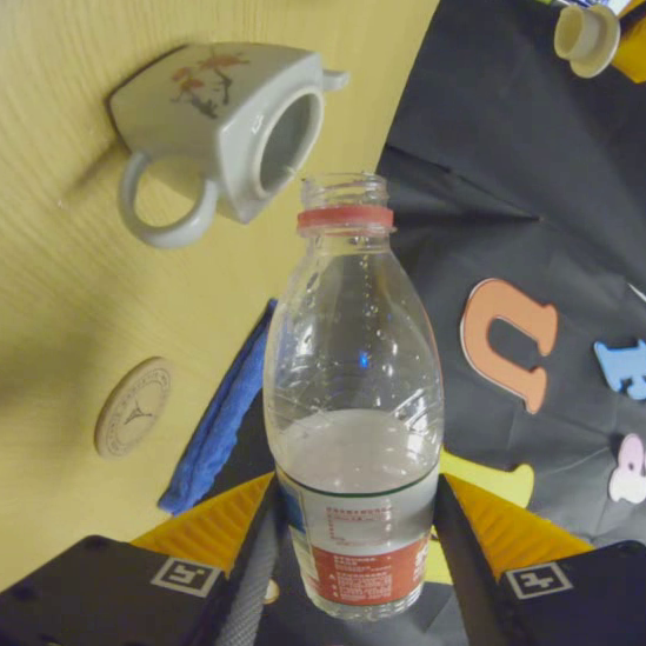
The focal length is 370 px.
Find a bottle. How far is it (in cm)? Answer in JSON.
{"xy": [354, 417], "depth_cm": 9.8}
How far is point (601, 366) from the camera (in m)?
0.916
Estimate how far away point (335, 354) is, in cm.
9.9
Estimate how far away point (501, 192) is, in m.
0.995
